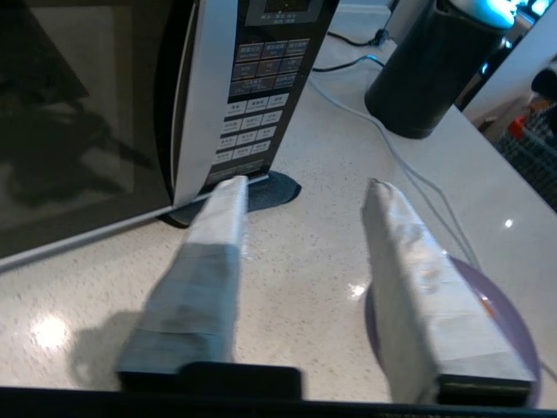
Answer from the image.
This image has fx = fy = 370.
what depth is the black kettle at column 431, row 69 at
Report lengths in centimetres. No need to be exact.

56 centimetres.

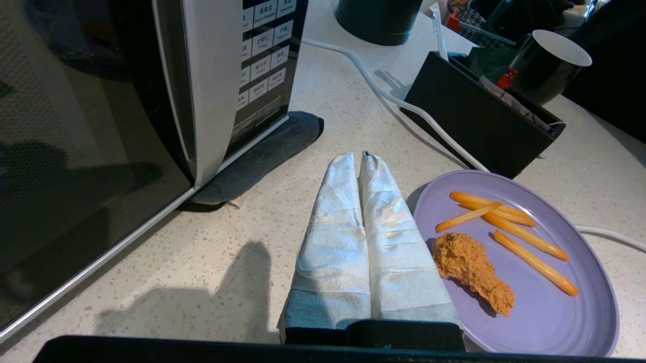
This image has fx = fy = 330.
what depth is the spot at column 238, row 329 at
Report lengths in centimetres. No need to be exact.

24 centimetres.

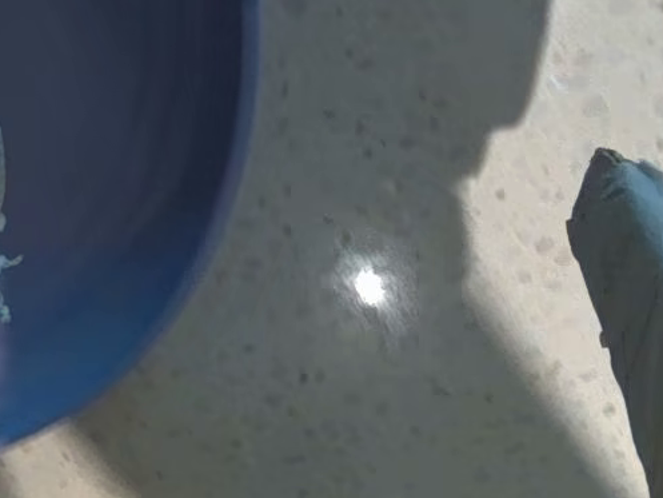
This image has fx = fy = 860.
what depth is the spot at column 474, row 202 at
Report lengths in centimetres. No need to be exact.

18 centimetres.

